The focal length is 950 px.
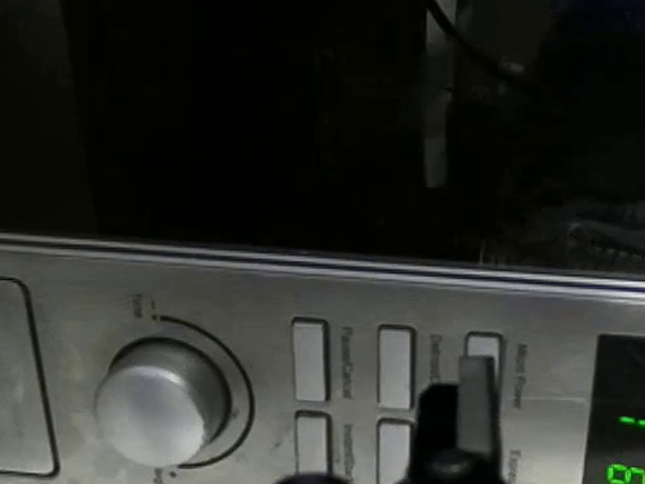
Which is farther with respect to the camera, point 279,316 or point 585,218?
point 279,316

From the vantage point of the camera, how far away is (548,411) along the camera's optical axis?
225 mm

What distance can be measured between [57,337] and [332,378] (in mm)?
74

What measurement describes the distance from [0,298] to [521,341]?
13.6 cm

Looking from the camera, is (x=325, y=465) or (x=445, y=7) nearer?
(x=445, y=7)

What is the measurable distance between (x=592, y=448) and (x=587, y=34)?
0.100 metres

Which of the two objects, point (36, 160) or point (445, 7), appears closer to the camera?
point (445, 7)

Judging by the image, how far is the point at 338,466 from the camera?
0.819 ft

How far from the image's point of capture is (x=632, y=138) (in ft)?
0.654

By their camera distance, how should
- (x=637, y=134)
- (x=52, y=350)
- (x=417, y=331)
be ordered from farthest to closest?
(x=52, y=350), (x=417, y=331), (x=637, y=134)

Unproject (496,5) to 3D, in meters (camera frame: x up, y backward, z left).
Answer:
(0.050, -0.200, -0.037)

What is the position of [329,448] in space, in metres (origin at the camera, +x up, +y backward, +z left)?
(-0.054, -0.248, -0.002)

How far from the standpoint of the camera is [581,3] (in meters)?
0.195

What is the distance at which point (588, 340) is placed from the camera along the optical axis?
216 millimetres

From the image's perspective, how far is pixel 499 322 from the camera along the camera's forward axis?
221 mm

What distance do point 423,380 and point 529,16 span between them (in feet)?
0.298

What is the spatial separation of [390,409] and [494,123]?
0.258 ft

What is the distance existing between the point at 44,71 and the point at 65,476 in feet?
0.370

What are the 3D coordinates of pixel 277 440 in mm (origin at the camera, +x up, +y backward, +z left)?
(-52, -251, 11)

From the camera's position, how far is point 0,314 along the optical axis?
264 mm

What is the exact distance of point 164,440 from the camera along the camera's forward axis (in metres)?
0.247

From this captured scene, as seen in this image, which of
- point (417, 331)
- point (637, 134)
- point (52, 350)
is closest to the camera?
point (637, 134)

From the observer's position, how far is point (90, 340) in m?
0.258
